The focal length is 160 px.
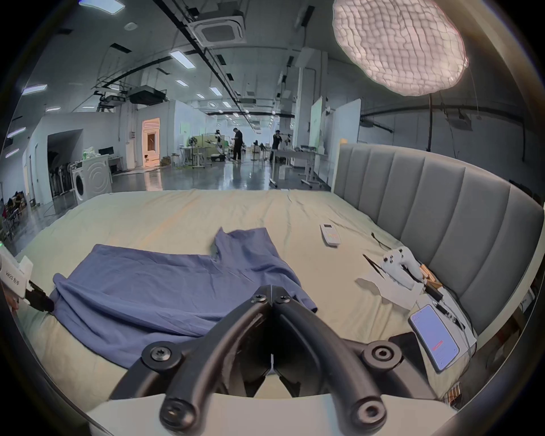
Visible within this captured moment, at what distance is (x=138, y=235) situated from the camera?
0.421m

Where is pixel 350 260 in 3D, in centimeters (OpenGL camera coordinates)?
(21.6, -11.8, -40.7)

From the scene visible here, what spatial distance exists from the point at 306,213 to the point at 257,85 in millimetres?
7899

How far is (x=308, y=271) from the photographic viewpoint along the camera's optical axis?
14.39 inches

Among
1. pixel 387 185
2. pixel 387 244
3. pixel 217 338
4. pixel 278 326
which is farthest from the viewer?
pixel 387 185

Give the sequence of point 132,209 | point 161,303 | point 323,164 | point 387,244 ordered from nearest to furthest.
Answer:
1. point 161,303
2. point 387,244
3. point 132,209
4. point 323,164

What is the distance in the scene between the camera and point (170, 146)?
5434 mm

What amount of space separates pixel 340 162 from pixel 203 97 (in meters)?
7.768

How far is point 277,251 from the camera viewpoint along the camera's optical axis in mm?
425

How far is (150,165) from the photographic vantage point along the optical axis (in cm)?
555.4

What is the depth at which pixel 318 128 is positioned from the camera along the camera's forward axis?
334.4 centimetres

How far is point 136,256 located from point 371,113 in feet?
31.230

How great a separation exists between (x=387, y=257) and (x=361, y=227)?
8.67 inches

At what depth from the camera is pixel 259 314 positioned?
0.248 feet

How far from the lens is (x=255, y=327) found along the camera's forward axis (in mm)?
72

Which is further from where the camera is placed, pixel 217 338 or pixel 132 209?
pixel 132 209

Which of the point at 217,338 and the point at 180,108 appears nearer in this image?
the point at 217,338

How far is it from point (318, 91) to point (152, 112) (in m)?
6.884

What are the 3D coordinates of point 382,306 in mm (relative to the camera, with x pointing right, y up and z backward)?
(234, -189, -257)

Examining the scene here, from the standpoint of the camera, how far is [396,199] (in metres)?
0.496

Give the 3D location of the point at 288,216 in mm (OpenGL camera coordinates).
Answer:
(64, 6, -648)

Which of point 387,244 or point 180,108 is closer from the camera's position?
point 387,244

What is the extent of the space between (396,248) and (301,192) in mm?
665
